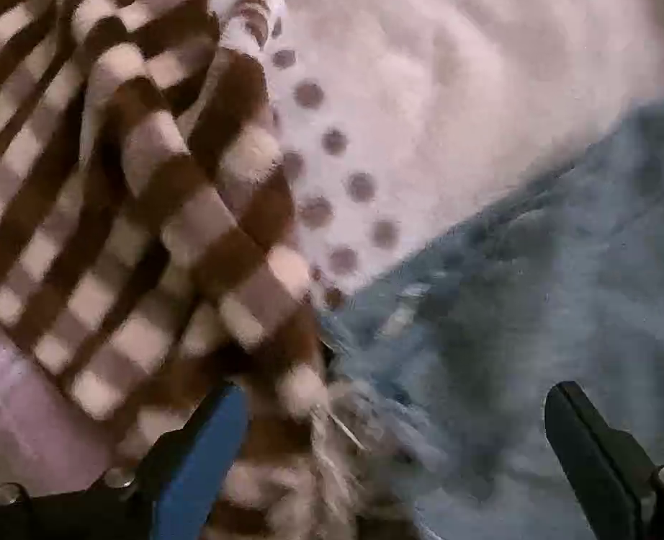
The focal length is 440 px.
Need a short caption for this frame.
Gripper over assorted fabrics
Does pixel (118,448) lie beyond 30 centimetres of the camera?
No
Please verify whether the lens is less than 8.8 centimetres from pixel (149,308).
No
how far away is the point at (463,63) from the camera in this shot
I'd say 20.1 centimetres.
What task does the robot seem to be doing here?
It looks like it's handling or sorting laundry, though no grasp is visible yet.
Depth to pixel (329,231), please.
It's roughly 19.2 centimetres from the lens.
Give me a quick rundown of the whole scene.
Several fabrics lie in a loose pile: a brown and cream checked one with a fringe on the left, blue denim on the right, and a pale cloth with a band of dots at the top. A bit of pinkish material shows at the lower left. Two dark gripper fingers, one with a blue inner face, come in from the bottom corners.
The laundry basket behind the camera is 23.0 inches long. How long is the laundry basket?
23.0 inches
